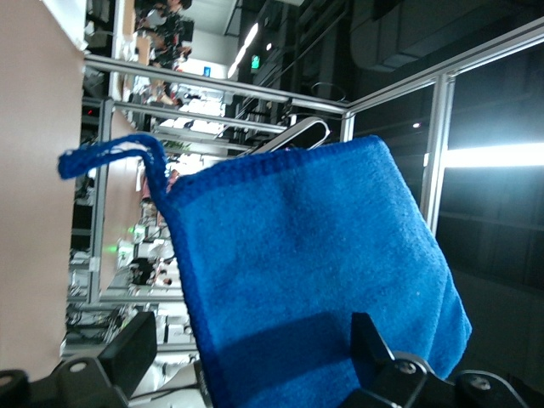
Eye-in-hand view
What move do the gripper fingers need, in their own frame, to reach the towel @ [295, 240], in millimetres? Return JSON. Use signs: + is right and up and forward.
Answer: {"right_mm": 20, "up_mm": 47, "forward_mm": -4}
